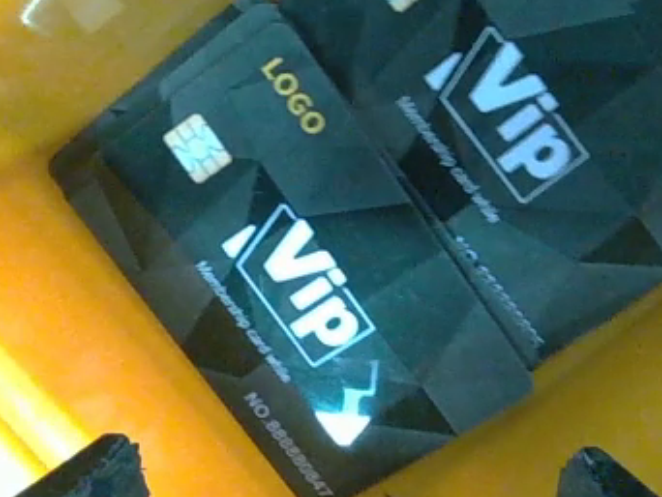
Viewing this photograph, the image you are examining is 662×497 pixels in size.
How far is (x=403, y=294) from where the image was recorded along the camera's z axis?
0.152 m

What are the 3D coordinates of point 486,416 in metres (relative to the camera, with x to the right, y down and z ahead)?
(0.030, 0.032, 0.146)

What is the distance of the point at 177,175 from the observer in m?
0.146

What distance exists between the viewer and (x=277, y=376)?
15.9 cm

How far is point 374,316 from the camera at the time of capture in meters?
0.154

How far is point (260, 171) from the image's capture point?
0.482ft

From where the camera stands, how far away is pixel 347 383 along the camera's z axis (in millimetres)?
158

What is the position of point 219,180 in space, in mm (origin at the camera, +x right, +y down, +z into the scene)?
(-22, -13, 149)

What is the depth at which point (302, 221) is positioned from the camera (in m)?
0.152

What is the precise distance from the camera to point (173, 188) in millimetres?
147

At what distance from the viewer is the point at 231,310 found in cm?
15.8

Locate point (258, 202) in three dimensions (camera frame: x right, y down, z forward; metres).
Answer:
(-0.014, -0.009, 0.150)
